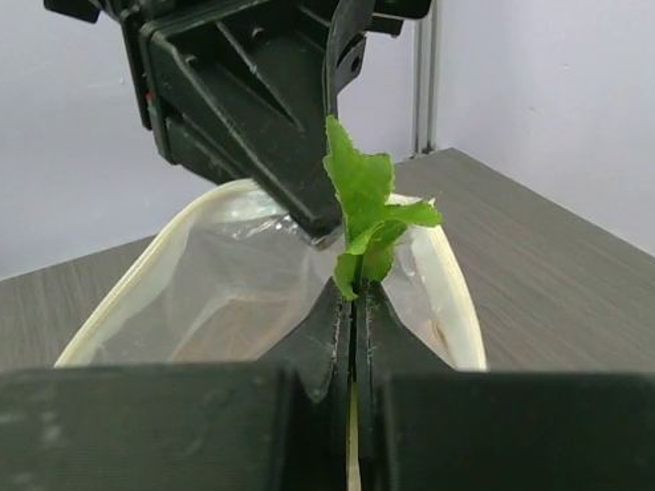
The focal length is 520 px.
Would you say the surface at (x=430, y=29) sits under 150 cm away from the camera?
yes
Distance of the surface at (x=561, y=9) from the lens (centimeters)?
Depth: 56.4 cm.
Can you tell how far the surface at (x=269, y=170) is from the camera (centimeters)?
Around 16.1 cm.
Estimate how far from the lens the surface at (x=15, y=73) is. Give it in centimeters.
The depth is 58.5 cm.
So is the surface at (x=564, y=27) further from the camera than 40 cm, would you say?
yes
